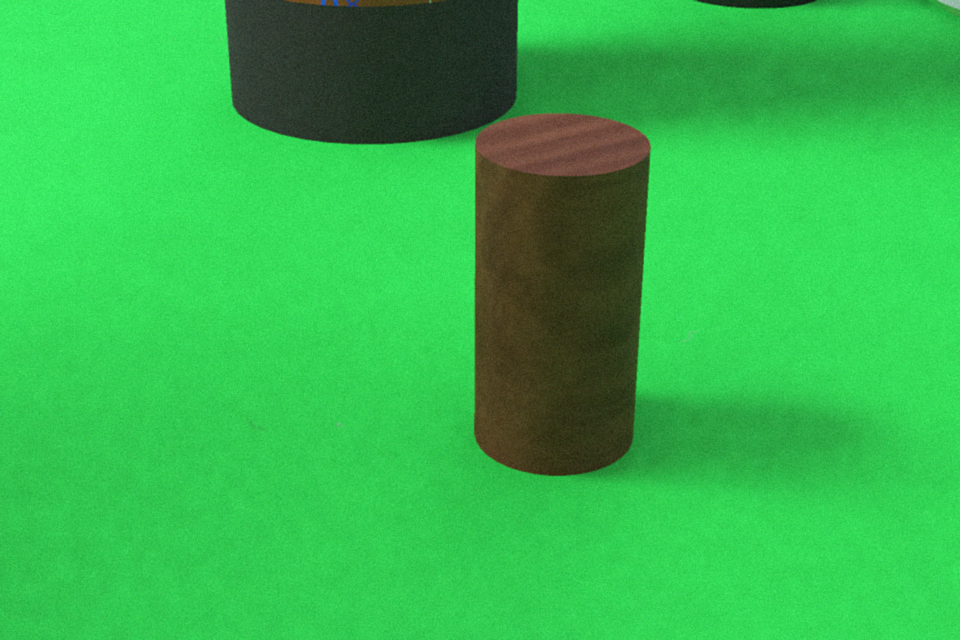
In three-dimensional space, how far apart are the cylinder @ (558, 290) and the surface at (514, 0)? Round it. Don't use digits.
Twenty centimetres

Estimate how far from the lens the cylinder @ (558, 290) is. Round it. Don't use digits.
Twenty-six centimetres

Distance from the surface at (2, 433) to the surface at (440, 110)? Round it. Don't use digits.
Eighteen centimetres

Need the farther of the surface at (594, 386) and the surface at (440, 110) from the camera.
The surface at (440, 110)

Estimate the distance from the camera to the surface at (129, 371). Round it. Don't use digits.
Thirty-one centimetres

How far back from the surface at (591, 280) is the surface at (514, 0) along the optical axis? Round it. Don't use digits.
Eighteen centimetres

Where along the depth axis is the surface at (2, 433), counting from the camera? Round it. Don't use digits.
Twenty-nine centimetres

